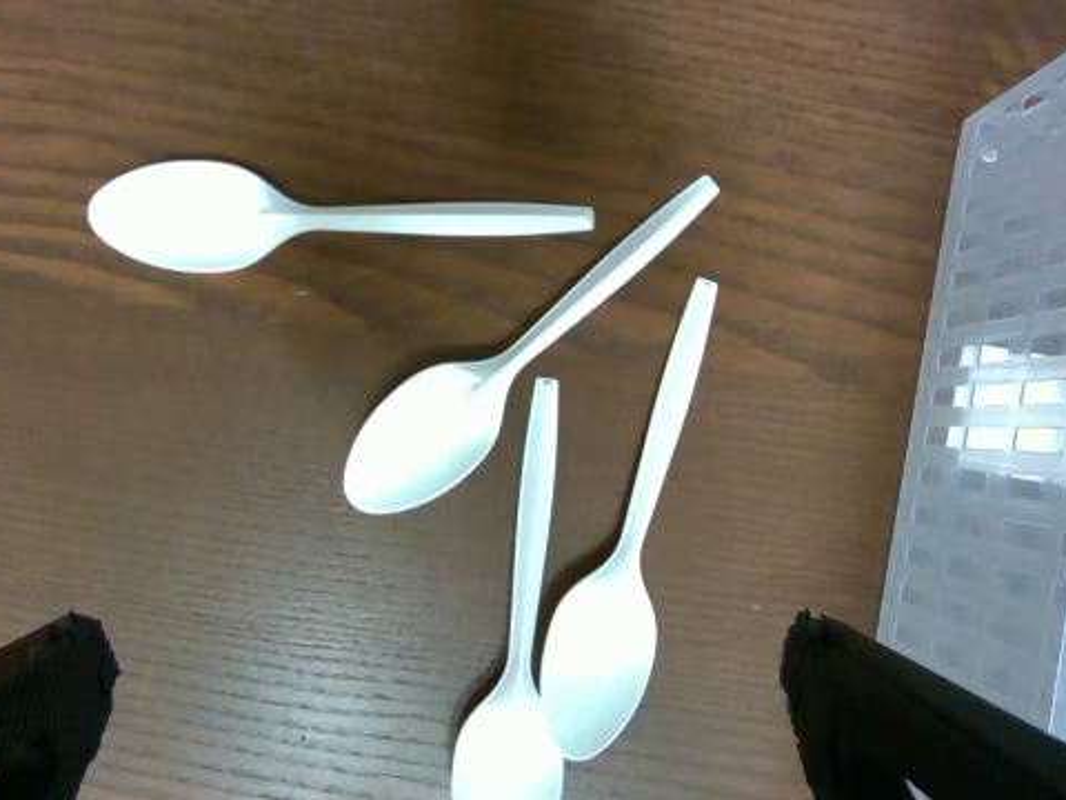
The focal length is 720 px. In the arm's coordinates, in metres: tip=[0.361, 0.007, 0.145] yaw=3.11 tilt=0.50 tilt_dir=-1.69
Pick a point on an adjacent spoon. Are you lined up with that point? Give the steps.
Adjacent spoon: pixel (600, 647)
Going straight down, the gripper lands at: (415, 519)
Error right in the image ~ 0.063 m
Error up in the image ~ -0.043 m
Image right, in the arm's axes = (cos(yaw), sin(yaw)) = (cos(3.11), sin(3.11)) = (-1.000, 0.032)
Image up, in the arm's axes = (-sin(yaw), cos(yaw)) = (-0.032, -1.000)
Move = error right * image right + error up * image up = 0.063 * (-1.000, 0.032) + (-0.043) * (-0.032, -1.000) = (-0.062, 0.045) m
Goal = tip + move = (0.361, 0.007) + (-0.062, 0.045) = (0.299, 0.052) m
Length of the move = sqrt((-0.062)**2 + 0.045**2) = 0.077 m
Lined up (within 0.02 m)? 0.077 >= 0.02, so no
